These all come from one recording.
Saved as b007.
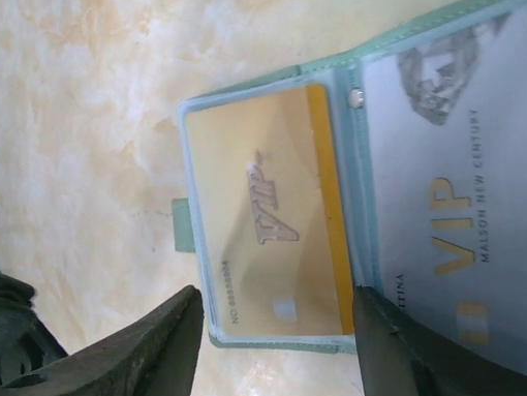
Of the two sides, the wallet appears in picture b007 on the right.
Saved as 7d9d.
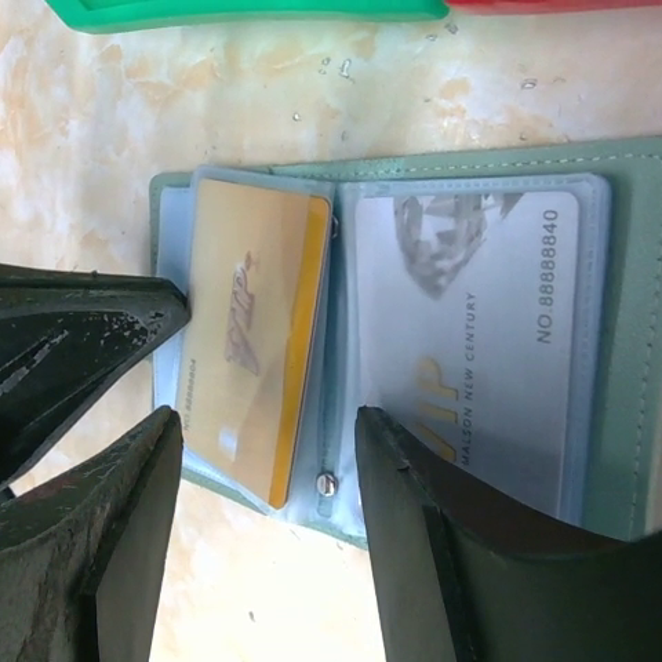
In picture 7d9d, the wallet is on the right.
